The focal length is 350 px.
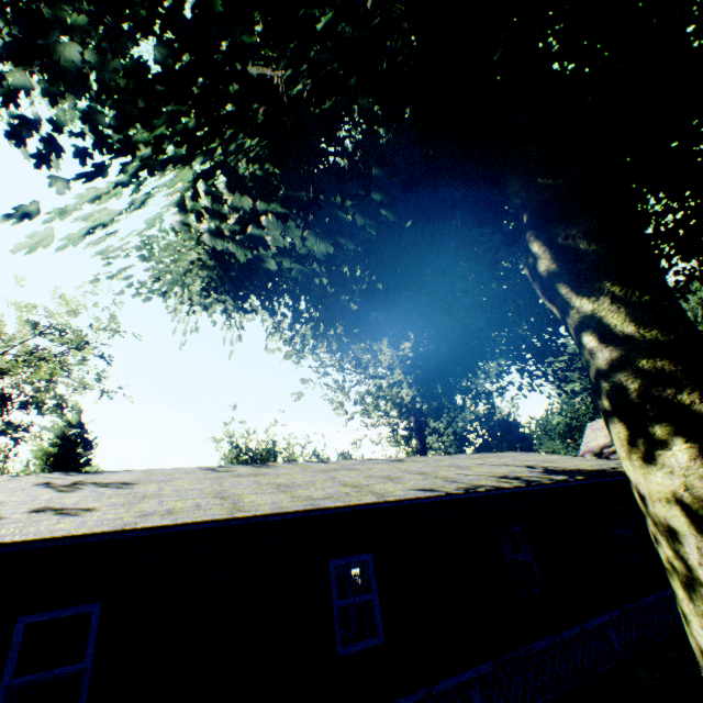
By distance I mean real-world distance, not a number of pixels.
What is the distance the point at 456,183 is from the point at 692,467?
5848 mm

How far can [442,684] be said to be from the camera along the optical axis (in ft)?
23.3

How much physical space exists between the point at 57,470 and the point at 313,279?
28.9 m

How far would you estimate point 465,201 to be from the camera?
1109cm

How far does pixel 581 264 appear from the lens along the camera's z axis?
494 centimetres

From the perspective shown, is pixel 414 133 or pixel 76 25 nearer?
pixel 76 25

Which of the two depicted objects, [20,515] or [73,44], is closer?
[73,44]

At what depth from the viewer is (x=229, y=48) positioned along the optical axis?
277cm

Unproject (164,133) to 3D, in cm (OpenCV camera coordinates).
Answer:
(-255, -296, 478)

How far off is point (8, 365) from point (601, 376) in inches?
977

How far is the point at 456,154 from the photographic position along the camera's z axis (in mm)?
6477

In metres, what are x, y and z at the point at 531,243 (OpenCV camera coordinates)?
(2.86, -1.73, 5.61)

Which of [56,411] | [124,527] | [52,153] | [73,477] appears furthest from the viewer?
[56,411]

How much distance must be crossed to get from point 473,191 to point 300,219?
4037mm

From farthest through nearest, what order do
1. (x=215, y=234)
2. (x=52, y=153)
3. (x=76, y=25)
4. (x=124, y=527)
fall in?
(x=215, y=234) → (x=124, y=527) → (x=52, y=153) → (x=76, y=25)

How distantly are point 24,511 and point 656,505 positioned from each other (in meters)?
9.43

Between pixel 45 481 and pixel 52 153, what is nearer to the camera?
pixel 52 153

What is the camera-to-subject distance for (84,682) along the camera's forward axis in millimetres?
5211

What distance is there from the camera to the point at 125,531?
5.23 meters

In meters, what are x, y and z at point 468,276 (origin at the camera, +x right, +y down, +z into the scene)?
(5.00, -3.21, 15.02)

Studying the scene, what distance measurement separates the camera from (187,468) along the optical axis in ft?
37.5

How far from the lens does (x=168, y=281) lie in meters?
7.72

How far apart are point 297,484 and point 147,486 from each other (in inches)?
140
